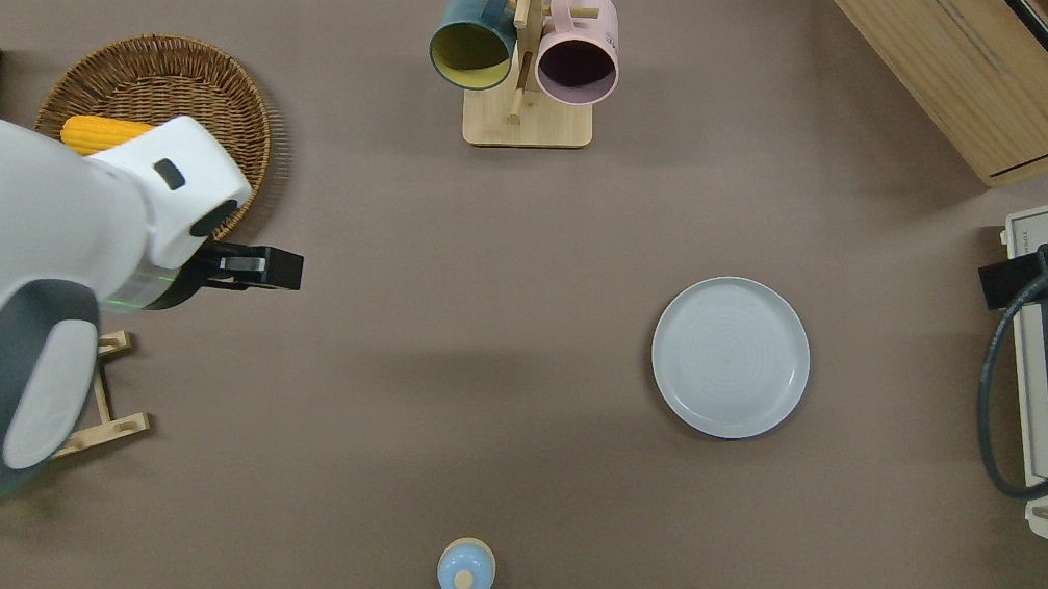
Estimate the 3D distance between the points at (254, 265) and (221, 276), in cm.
2.4
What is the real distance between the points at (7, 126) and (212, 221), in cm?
12.9
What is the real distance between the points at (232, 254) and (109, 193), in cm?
14.4
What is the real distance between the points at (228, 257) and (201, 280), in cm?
3.3
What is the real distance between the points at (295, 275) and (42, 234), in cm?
24.4
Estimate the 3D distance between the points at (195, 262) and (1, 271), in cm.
16.5
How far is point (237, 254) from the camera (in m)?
0.522
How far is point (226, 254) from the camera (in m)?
0.514
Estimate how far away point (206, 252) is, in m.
0.484
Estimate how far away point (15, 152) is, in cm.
31.0
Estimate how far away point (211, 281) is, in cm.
52.7
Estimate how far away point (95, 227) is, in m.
0.354
